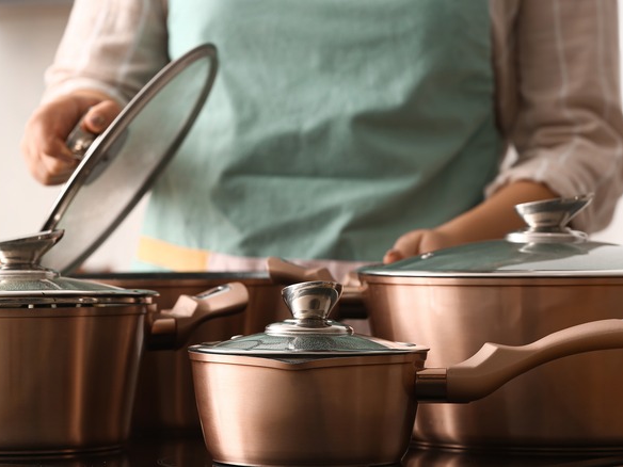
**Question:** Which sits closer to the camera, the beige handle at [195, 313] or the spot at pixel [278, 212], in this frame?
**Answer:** The beige handle at [195, 313].

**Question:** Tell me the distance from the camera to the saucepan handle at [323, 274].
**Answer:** 1.39 m.

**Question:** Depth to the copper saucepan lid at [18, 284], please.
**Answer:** 1.21 m.

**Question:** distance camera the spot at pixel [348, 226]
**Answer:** 1.90 m.

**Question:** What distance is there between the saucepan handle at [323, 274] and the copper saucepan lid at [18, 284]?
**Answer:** 0.29 m.

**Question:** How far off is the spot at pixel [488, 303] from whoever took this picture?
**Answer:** 1.22 m.

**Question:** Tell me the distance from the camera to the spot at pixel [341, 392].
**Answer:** 1.11 m.

